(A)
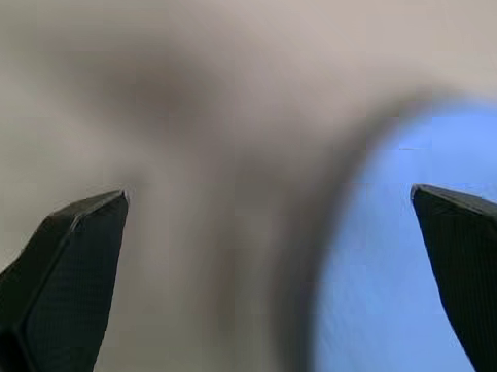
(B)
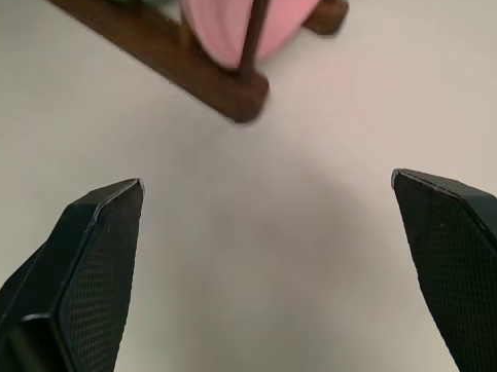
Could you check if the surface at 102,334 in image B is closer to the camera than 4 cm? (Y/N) N
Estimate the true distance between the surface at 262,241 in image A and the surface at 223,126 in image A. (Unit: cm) 4.2
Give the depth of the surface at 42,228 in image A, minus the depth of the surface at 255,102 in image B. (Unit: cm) -13.4
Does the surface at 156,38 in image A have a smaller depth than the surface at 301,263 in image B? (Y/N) Y
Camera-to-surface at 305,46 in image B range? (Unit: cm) 24.8
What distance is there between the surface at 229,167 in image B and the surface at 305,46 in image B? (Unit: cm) 10.6
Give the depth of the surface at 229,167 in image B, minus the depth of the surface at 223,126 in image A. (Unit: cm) 5.0
